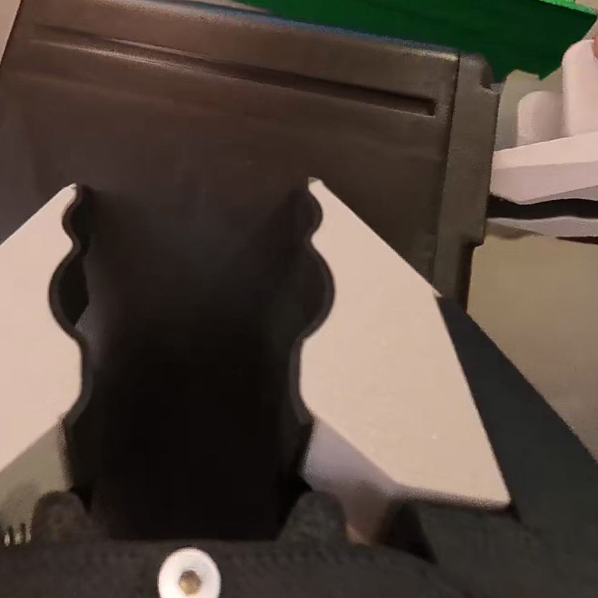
**Relative to the camera, is the black cabinet at (x=210, y=107) nearer than the spot at (x=508, y=346)?
Options: Yes | No**
Yes

**Of the spot at (x=403, y=310) and the spot at (x=230, y=170), which is a longer way from the camera?
Options: the spot at (x=230, y=170) | the spot at (x=403, y=310)**
the spot at (x=230, y=170)

**Distance, the spot at (x=107, y=252) to the black cabinet at (x=210, y=107)?
Options: 12.0 cm | 5.7 cm | 2.7 cm**
5.7 cm

**Is the spot at (x=100, y=336) more remote from the camera than the spot at (x=355, y=513)?
Options: Yes | No**
Yes

**What's the camera's distance to the spot at (x=266, y=339)?
Options: 2.0 cm | 7.6 cm | 14.8 cm | 3.9 cm**
14.8 cm

**Estimate the distance that separates the spot at (x=403, y=310) and the spot at (x=508, y=346).
Options: 7.8 cm | 16.0 cm | 32.8 cm | 3.8 cm**
32.8 cm

